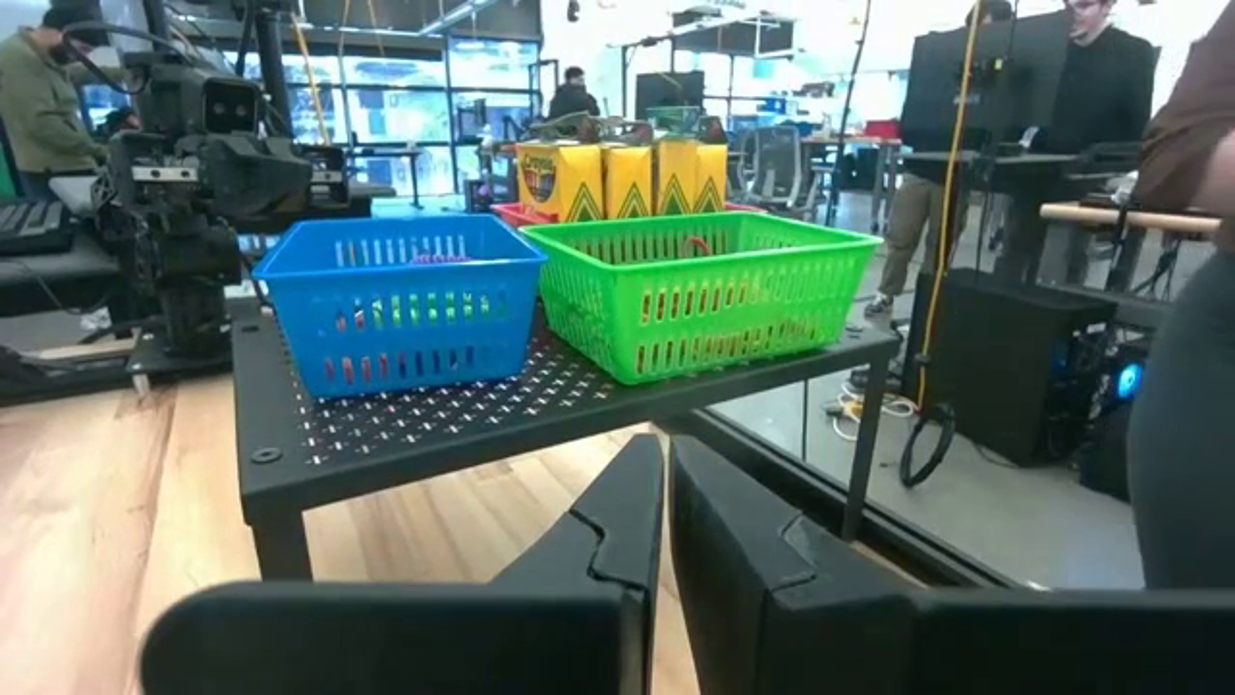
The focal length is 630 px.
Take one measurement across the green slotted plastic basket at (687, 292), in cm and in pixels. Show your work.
True span ~ 15.3 cm
Edges: (547, 307), (859, 283)
Span in pixels = sqrt((859 - 547)**2 + (307 - 283)**2) = 313 px
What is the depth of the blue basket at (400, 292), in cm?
24.1
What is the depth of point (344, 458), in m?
0.215
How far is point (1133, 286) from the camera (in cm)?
256.8
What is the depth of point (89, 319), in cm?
83.9
